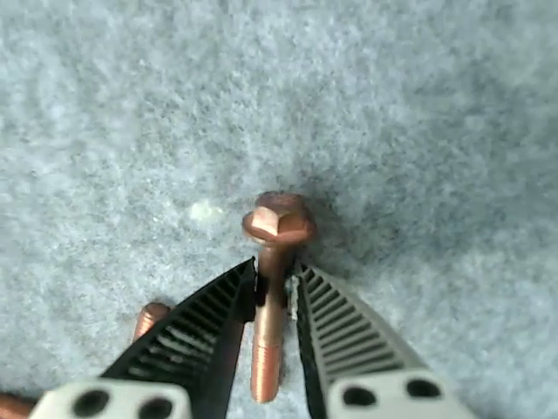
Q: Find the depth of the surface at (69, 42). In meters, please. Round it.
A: about 0.11 m
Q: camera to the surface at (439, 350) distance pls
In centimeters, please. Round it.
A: about 13 cm
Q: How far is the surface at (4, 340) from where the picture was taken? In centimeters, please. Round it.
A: about 15 cm
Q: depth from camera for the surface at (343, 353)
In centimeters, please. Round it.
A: about 9 cm
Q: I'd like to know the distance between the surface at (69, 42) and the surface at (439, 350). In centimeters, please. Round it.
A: about 14 cm
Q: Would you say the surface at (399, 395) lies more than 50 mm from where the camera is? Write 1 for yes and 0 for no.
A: 1
